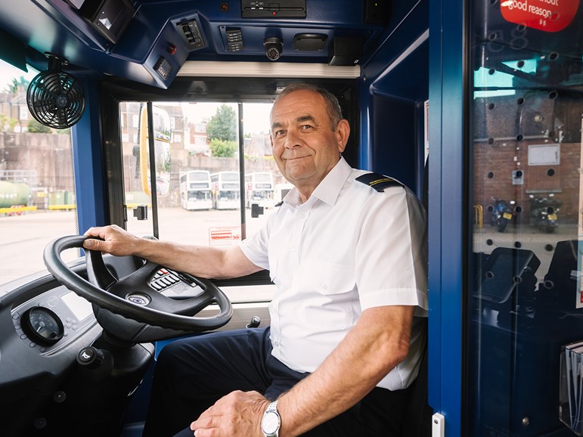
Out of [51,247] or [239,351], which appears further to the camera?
[239,351]

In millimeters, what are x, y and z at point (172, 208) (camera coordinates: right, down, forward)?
(-756, -65, 2531)

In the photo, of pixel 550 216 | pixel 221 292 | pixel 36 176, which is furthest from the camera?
pixel 36 176

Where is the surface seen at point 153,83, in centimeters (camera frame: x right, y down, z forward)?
(-76, -74, 218)

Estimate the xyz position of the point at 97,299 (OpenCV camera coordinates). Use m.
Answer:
(-0.53, 0.22, 1.09)

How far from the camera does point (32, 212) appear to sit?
214cm

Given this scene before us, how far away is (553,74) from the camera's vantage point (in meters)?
0.83

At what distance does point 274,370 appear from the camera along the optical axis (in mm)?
1491

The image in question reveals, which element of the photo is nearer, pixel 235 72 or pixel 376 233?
pixel 376 233

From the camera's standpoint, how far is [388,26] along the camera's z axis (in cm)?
183

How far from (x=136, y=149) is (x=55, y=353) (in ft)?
4.72

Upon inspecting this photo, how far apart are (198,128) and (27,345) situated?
1.59 metres

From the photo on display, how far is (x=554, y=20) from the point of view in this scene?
2.67 feet

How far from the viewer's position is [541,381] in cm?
91

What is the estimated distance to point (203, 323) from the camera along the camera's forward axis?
1.22 metres

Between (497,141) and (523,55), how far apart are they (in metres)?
0.19

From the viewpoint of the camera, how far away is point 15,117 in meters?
1.92

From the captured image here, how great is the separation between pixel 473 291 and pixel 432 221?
193 millimetres

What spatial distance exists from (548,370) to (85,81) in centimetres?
247

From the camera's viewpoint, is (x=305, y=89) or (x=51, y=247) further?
(x=305, y=89)

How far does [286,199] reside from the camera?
68.1 inches

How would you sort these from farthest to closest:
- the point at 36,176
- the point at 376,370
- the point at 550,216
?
the point at 36,176 → the point at 376,370 → the point at 550,216

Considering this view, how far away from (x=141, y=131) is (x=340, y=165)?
1.42 metres
